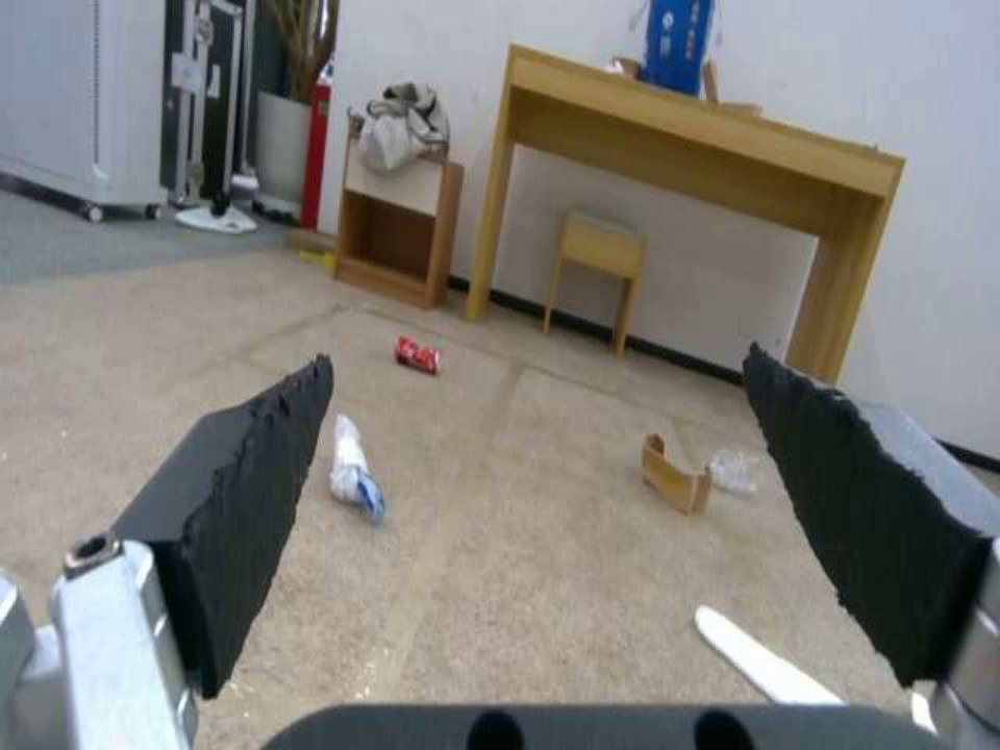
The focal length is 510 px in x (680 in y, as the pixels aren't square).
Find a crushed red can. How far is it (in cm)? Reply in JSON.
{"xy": [425, 357], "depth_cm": 140.0}
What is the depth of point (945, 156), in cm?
201.1
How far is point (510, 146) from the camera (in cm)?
211.5
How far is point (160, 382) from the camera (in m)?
0.986
